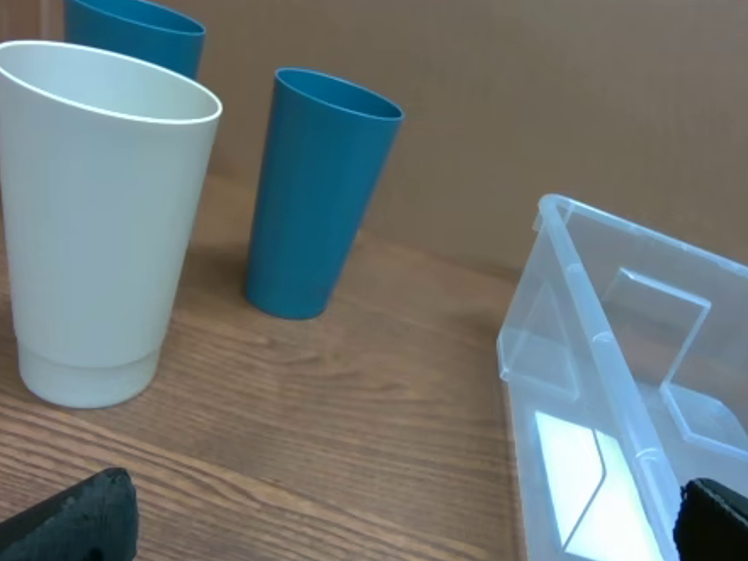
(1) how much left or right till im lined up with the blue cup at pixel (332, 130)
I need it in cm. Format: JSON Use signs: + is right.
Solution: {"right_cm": -4.9}
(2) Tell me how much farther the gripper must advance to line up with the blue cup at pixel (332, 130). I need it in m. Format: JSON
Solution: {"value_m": 0.281}
